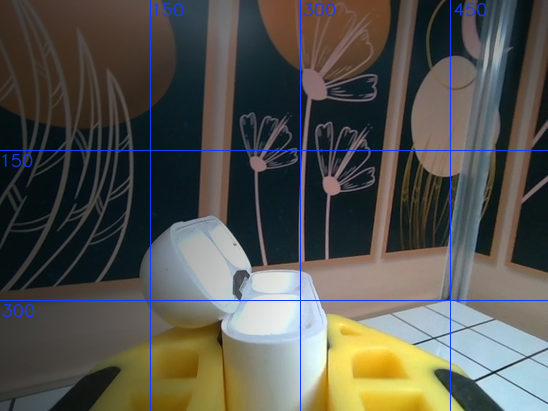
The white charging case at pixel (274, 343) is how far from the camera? 0.060 meters
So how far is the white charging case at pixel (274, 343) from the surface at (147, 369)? 0.025 meters
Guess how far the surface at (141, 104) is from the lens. 0.429 meters
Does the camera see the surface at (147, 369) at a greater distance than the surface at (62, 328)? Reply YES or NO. NO
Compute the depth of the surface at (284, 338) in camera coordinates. 0.061 meters
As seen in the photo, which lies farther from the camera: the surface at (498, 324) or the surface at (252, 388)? the surface at (498, 324)
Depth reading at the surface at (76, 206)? 0.413 meters
